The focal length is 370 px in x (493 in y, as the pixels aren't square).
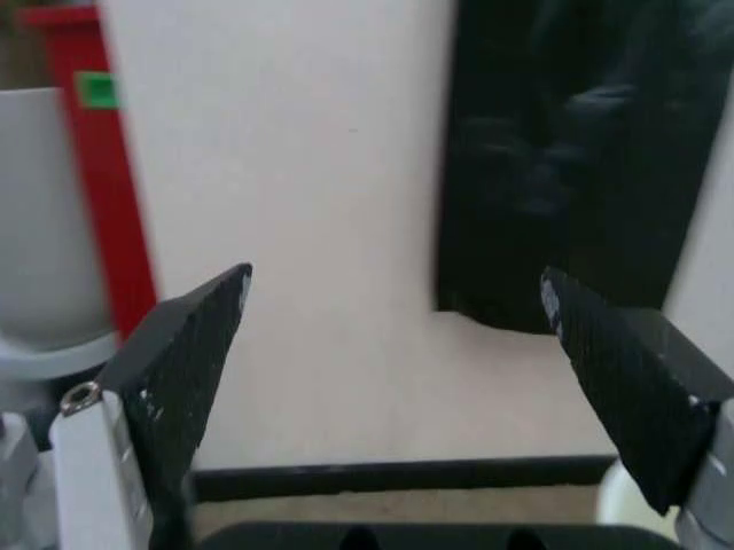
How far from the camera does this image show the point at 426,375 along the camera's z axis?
60.6 cm

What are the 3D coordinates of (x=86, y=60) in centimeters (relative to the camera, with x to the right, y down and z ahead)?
(-41.1, -24.2, 54.7)

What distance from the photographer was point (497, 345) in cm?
59.3

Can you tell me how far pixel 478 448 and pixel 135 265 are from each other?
2.156ft

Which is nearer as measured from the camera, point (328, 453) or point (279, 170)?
point (279, 170)

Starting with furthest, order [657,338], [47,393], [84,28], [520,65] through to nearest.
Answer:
[47,393] > [84,28] > [520,65] > [657,338]

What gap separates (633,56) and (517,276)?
0.714 feet

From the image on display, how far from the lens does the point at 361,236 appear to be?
51.3cm

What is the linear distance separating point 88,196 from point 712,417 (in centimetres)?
75.5

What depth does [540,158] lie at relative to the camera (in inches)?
16.99

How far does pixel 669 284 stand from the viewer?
492 millimetres

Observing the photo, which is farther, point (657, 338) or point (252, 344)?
point (252, 344)

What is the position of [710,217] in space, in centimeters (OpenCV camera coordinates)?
(49.6, -6.5, 52.8)

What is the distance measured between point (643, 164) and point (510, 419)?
36.9 cm

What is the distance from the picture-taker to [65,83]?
55.9cm

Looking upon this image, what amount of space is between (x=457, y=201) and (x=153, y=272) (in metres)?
0.529

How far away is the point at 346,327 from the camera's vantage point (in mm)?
564

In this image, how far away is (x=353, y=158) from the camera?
474mm

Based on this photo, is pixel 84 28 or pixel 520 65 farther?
pixel 84 28

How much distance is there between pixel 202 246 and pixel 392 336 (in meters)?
0.291

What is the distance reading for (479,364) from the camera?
1.984 ft

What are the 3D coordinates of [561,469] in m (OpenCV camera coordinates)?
(0.373, 0.271, 0.696)

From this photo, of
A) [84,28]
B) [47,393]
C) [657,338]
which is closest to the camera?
[657,338]
